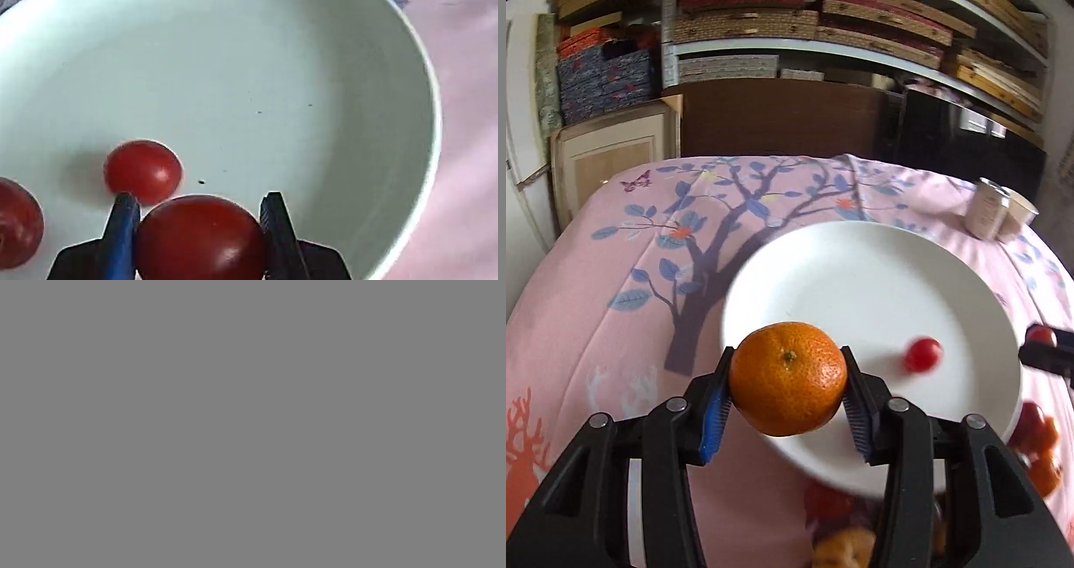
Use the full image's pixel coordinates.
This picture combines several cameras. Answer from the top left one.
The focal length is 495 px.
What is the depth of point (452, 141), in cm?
20.3
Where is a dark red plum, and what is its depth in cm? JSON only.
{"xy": [203, 255], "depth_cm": 10.3}
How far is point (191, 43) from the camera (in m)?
0.272
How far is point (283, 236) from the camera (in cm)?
10.2
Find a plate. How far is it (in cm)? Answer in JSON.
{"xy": [238, 34], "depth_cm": 26.6}
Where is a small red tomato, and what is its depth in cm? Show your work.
Location: (143, 171)
Edges: (107, 158), (179, 185)
Size in the image = √((179 − 107)² + (185 − 158)²) = 77 px
Physical size ≈ 3.2 cm
Distance from the camera = focal length × physical size / size in the image = 495 × 3.2 / 77 = 20.6 cm
